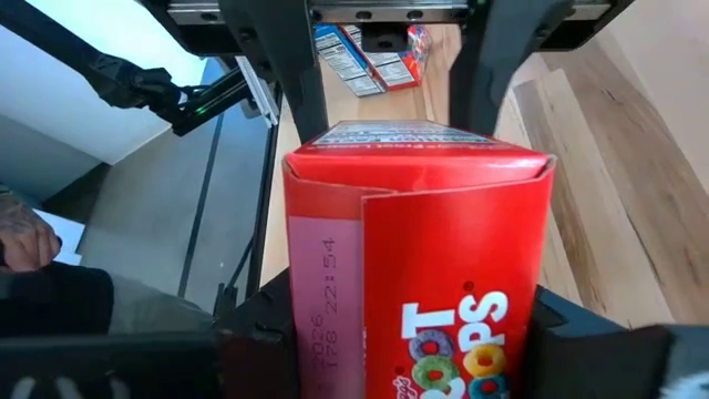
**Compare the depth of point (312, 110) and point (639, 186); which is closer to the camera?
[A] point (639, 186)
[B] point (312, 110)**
B

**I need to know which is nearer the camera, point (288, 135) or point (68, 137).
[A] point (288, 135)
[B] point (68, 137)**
A

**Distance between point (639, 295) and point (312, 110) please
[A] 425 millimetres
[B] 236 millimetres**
B

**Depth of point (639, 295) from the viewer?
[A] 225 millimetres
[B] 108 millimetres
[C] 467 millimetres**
A

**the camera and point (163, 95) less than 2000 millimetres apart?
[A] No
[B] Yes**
B

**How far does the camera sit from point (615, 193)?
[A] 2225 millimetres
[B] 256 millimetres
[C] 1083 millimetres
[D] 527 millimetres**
B

